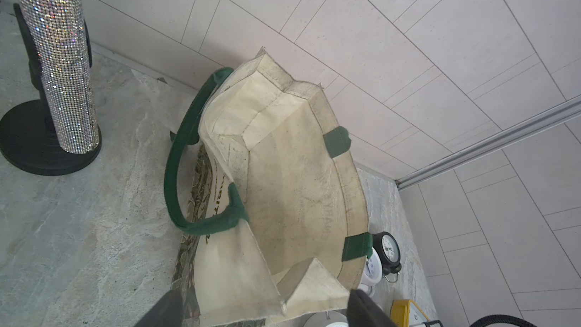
left or right from the fingertips to the canvas bag located at (286, 178) ... Right.
forward gap from the jaw tips along the gripper's pointing direction to the glittery microphone located at (54, 48) ... 15 cm.
the glittery microphone located at (54, 48) sideways distance from gripper ... Left 17 cm.
